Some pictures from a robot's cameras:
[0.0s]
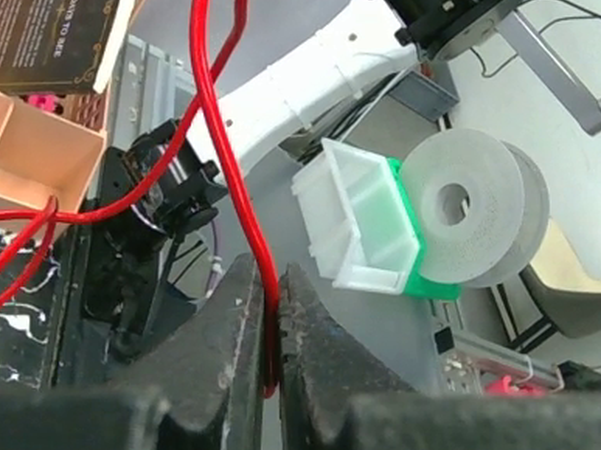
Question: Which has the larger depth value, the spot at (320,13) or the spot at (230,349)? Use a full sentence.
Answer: Looking at the spot at (320,13) and the spot at (230,349), the one further back is the spot at (320,13).

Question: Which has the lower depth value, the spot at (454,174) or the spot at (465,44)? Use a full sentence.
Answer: Out of the spot at (454,174) and the spot at (465,44), closest to the camera is the spot at (465,44).

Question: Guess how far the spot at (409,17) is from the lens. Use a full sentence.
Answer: The camera sees the spot at (409,17) at a depth of 506 mm.

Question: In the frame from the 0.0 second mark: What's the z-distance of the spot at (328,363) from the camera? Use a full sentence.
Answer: The spot at (328,363) has a depth from the camera of 85 mm.

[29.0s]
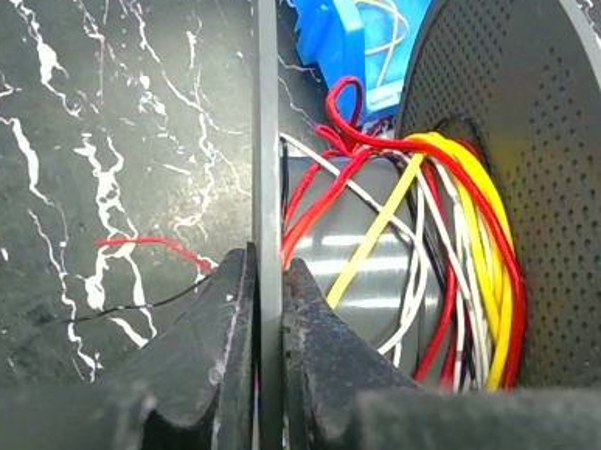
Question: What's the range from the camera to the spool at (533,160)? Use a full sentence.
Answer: The distance between the lens and the spool at (533,160) is 153 mm.

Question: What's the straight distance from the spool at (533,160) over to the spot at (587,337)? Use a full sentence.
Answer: The straight-line distance between the spool at (533,160) and the spot at (587,337) is 42 mm.

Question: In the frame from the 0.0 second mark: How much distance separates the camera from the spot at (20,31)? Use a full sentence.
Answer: The range from the camera to the spot at (20,31) is 537 mm.

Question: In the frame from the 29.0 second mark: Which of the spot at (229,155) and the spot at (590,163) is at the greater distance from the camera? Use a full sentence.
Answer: Between the spot at (590,163) and the spot at (229,155), the one that lies farther from the camera is the spot at (229,155).

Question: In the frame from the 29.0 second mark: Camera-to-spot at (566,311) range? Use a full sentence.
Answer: The camera is separated from the spot at (566,311) by 139 mm.

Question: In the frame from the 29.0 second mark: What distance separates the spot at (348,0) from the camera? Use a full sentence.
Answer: From the lens, the spot at (348,0) is about 368 mm away.

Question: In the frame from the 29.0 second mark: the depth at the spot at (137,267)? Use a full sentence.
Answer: From where the picture was taken, the spot at (137,267) is about 440 mm away.

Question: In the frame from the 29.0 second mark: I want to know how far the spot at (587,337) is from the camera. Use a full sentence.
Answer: As far as I can tell, the spot at (587,337) is 131 mm from the camera.

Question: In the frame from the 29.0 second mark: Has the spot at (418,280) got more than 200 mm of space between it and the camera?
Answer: No

